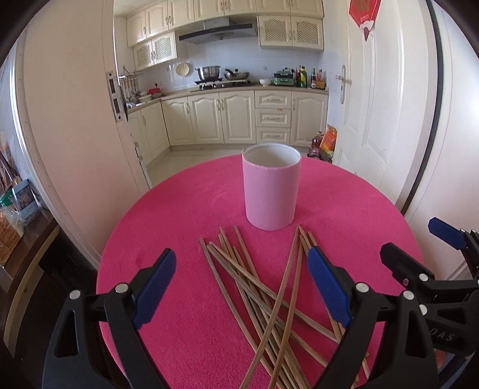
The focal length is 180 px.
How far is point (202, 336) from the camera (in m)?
0.157
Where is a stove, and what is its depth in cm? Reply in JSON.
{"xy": [205, 85], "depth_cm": 198.9}
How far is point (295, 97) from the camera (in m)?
1.739
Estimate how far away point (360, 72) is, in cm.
57.0
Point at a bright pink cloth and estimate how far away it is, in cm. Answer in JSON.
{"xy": [193, 338], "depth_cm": 15.5}
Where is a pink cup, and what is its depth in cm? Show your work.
Location: (263, 207)
Edge pixels: (271, 143), (271, 230)
Apparent span = 230 - 143 = 87 px
Physical span ≈ 13.2 cm
Distance from the camera = focal length · physical span / apparent span = 180 · 13.2 / 87 = 27.3 cm
